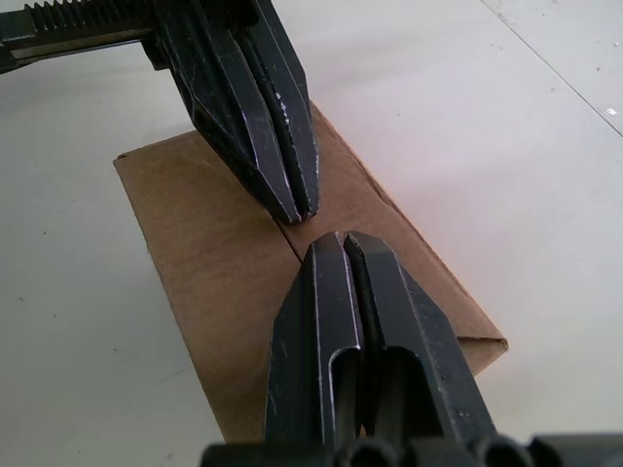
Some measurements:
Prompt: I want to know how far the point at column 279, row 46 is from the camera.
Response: 106 mm

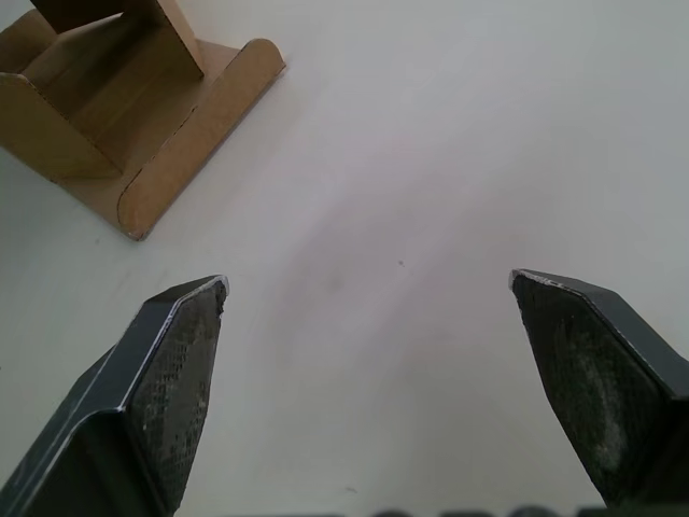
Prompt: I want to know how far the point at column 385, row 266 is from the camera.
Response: 137 mm

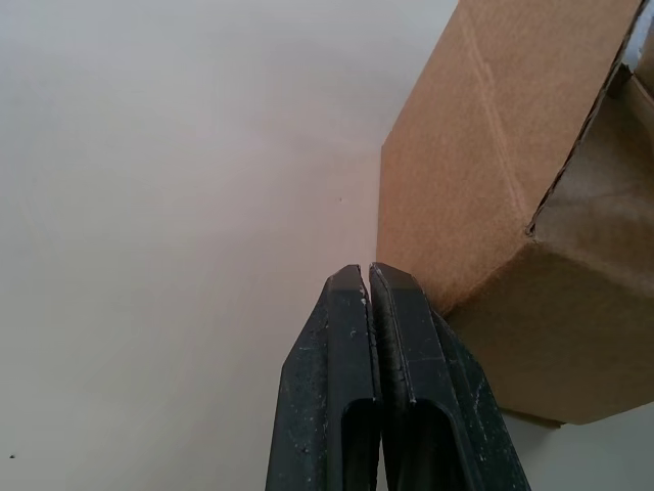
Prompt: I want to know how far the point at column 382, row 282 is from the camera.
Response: 74 mm

